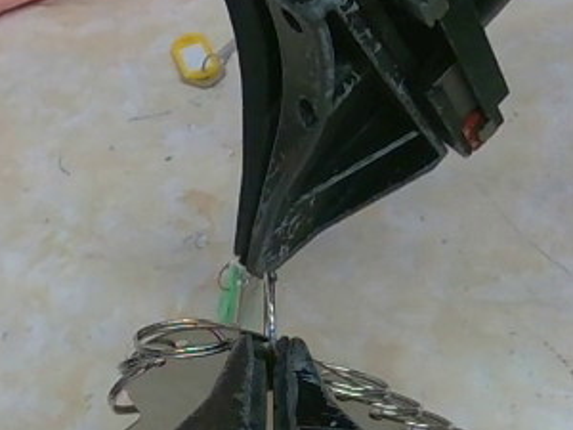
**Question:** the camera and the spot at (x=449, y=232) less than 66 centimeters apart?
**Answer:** yep

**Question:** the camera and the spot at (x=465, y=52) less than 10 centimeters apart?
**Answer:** nope

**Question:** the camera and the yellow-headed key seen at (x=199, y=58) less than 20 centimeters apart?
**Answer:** nope

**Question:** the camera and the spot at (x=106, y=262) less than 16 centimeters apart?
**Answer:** nope

